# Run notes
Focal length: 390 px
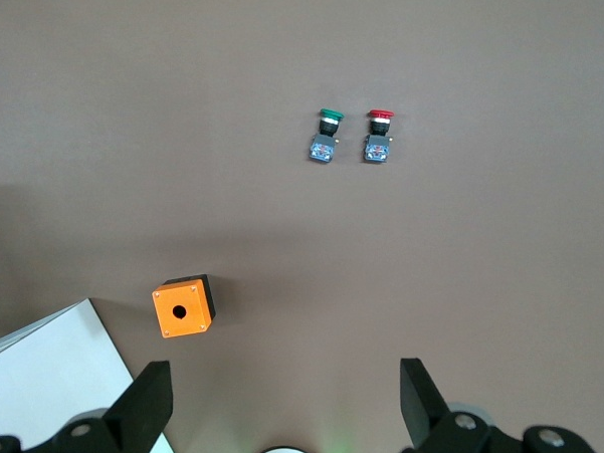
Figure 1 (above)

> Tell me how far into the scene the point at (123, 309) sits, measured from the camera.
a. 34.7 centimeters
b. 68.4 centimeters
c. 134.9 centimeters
b
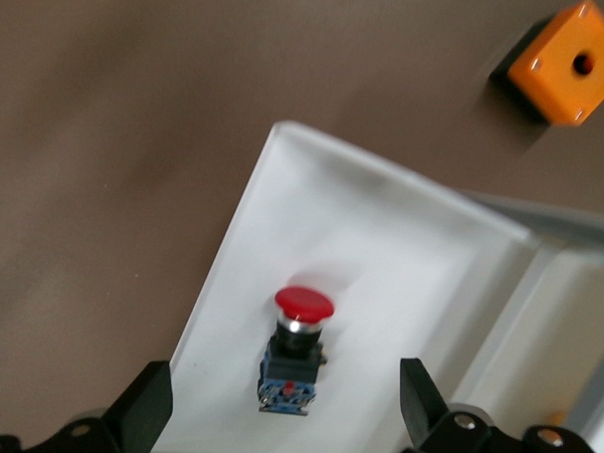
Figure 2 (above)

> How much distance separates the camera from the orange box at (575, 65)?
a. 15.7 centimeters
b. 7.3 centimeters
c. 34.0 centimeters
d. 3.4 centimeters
c
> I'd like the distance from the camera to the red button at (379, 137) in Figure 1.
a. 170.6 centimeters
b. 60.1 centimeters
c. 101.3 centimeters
b
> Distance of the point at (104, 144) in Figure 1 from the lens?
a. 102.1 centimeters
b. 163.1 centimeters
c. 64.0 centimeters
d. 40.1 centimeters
c
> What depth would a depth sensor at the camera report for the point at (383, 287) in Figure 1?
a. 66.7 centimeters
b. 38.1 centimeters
a
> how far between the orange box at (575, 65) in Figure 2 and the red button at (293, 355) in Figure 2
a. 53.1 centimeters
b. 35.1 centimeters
b
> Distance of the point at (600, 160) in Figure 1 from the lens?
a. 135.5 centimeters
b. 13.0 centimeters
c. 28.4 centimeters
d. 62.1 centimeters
d
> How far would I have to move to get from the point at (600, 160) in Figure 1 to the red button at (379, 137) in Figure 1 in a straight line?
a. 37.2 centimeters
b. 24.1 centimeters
a
